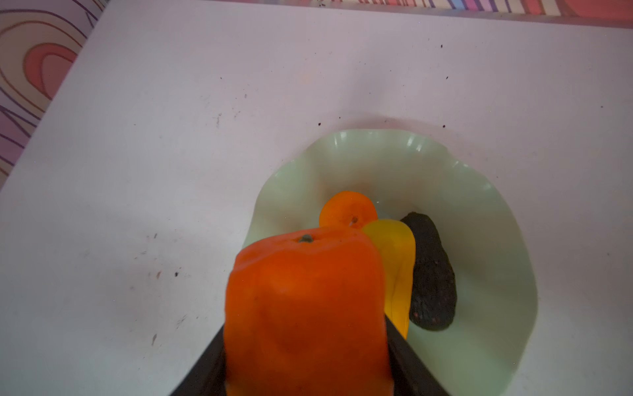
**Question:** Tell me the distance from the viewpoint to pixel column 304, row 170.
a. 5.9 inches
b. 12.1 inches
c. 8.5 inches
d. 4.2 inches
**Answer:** c. 8.5 inches

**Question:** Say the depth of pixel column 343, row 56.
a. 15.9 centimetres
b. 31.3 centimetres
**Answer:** b. 31.3 centimetres

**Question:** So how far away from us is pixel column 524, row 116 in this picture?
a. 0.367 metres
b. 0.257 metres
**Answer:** b. 0.257 metres

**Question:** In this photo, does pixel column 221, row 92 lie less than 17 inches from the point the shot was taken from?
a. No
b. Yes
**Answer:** b. Yes

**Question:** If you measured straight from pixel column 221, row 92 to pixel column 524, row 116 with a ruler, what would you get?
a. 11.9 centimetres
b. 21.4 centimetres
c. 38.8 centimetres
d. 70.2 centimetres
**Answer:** c. 38.8 centimetres

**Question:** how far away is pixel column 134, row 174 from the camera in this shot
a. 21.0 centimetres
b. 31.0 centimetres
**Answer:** b. 31.0 centimetres

